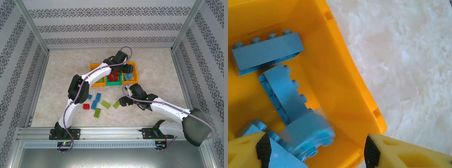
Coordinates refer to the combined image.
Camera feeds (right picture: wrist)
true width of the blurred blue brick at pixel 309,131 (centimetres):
4.1
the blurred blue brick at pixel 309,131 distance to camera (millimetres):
150
